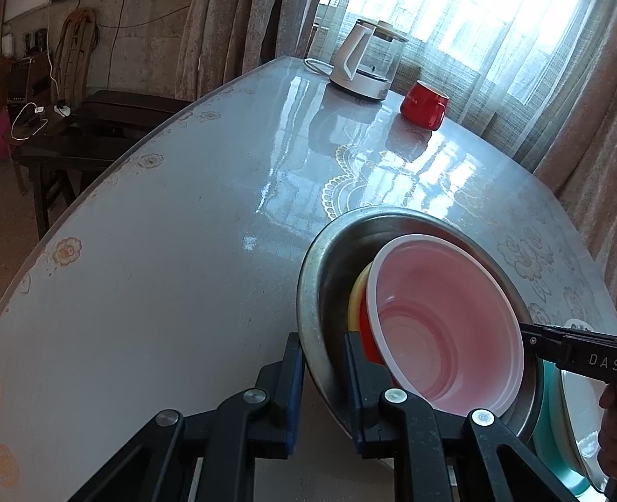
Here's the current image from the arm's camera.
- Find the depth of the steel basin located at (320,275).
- roughly 0.137m
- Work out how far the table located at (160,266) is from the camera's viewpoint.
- roughly 0.175m
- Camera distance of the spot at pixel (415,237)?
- roughly 0.166m
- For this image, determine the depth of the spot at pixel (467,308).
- roughly 0.173m
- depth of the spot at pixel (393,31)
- roughly 0.445m
